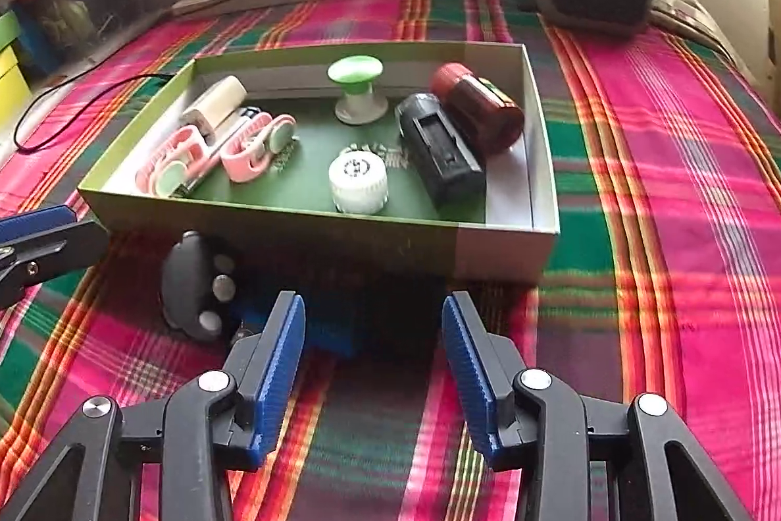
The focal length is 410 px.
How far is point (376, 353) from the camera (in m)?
0.150
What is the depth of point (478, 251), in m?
0.150
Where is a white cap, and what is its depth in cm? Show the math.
Position in the image: (356, 173)
Edges: (330, 182), (387, 182)
Apparent size = 387 − 330 = 57 px
Physical size ≈ 2.6 cm
Depth = focal length × physical size / apparent size = 410 × 2.6 / 57 = 18.7 cm
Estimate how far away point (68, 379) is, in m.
0.146
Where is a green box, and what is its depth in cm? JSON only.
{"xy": [509, 247], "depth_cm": 14.5}
